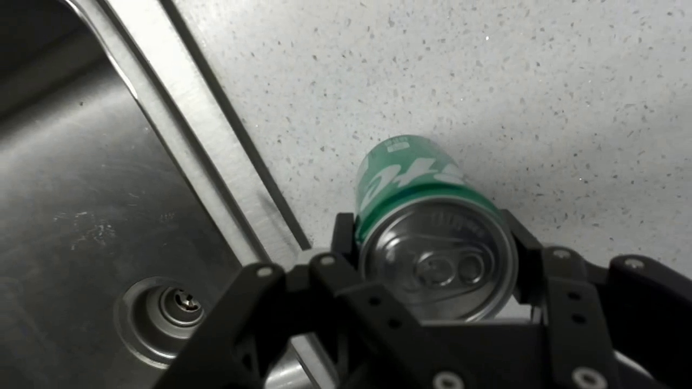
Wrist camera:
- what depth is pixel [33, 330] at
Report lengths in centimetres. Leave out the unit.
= 44.3
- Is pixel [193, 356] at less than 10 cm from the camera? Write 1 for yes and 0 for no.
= 1
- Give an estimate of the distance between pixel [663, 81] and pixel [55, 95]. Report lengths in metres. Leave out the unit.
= 0.476
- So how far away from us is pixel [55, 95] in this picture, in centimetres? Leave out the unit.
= 36.9
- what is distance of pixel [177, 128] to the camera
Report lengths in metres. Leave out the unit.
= 0.247
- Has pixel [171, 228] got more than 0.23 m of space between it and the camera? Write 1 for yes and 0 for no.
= 1
